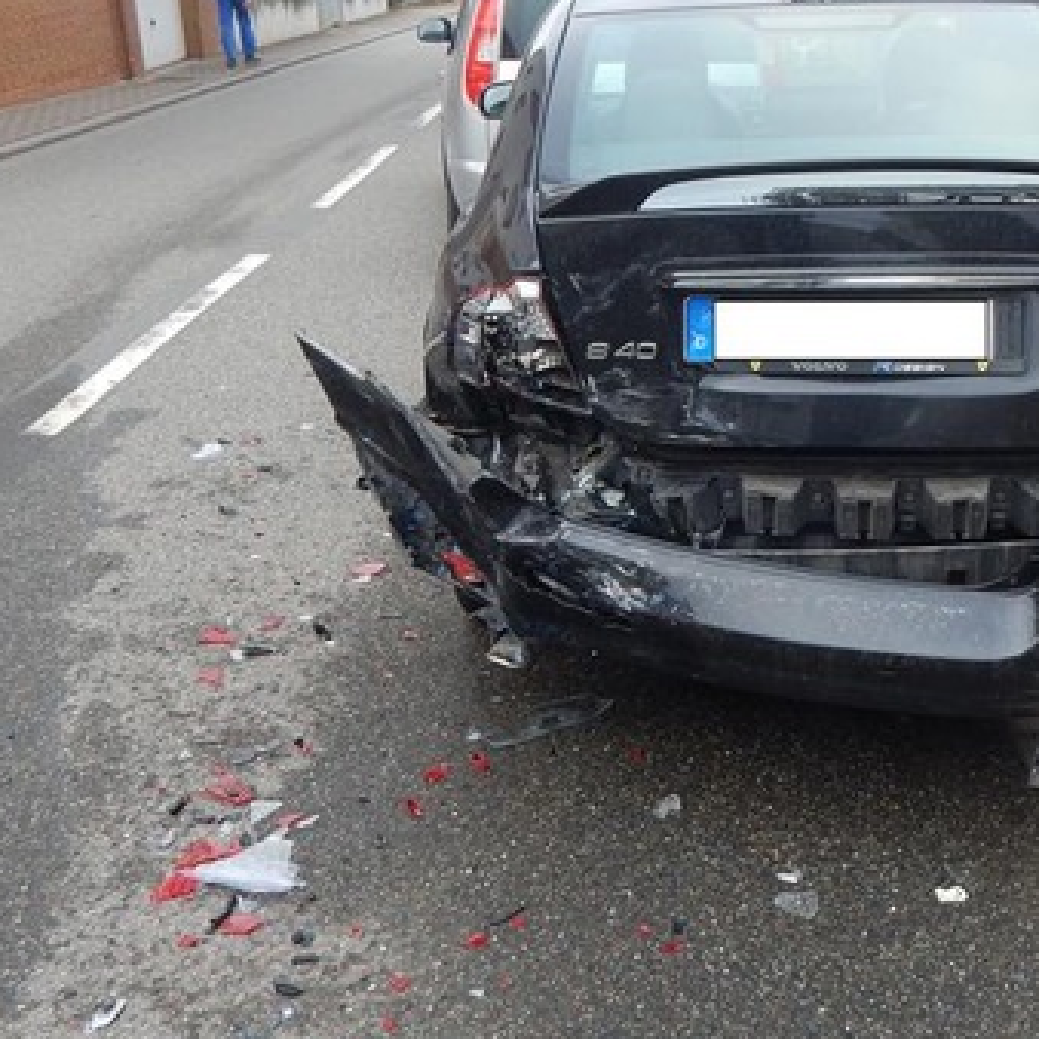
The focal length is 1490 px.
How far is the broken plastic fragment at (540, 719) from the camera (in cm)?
367.8
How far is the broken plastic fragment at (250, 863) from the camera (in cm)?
316.7
